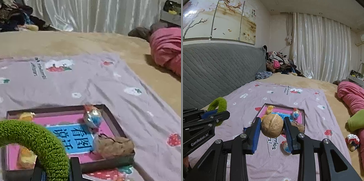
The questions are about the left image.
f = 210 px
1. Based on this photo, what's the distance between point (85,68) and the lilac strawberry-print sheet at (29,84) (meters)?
0.309
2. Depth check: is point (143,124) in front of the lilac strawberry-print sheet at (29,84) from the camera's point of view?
Yes
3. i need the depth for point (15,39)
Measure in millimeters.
1436
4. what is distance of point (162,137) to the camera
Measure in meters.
0.581
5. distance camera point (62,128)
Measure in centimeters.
57.6
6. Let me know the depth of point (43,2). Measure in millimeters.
2429
